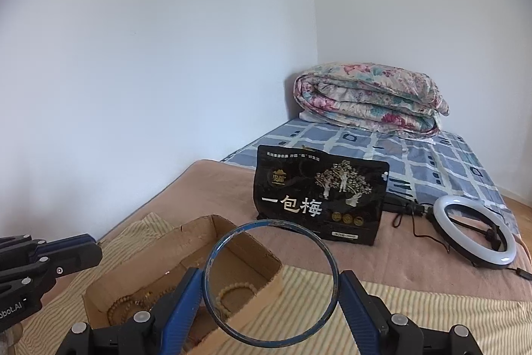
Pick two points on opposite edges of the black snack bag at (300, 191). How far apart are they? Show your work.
Actual span ~ 23.3 cm
Edges: (253, 183), (382, 205)
Span in the image = sqrt((382 - 253)**2 + (205 - 183)**2) = 131 px
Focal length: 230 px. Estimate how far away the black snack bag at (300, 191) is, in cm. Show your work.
Depth = focal length * actual span / span in the image = 230 * 23.3 / 131 = 40.9 cm
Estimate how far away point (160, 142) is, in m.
0.544
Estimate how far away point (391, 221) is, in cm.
44.5
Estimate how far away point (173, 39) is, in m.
0.452
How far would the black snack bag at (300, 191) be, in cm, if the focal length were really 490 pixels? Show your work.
Depth = focal length * actual span / span in the image = 490 * 23.3 / 131 = 87.2 cm
